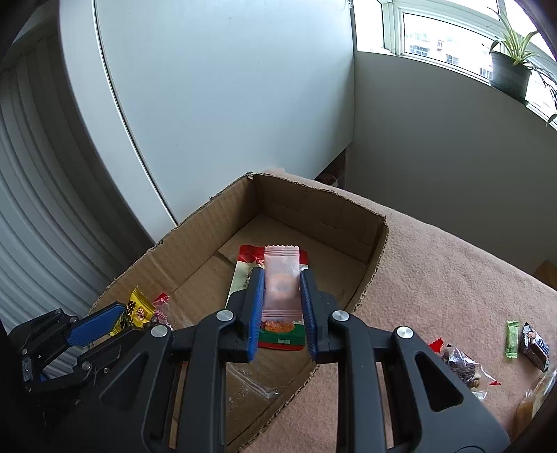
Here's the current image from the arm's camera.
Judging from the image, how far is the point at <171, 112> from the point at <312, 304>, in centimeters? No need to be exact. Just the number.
24
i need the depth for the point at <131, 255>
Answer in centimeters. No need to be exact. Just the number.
34
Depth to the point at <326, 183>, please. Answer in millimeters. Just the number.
712
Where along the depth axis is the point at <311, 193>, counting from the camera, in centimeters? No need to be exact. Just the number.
21
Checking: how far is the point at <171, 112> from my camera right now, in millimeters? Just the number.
200
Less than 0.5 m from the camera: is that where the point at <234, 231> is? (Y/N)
Y
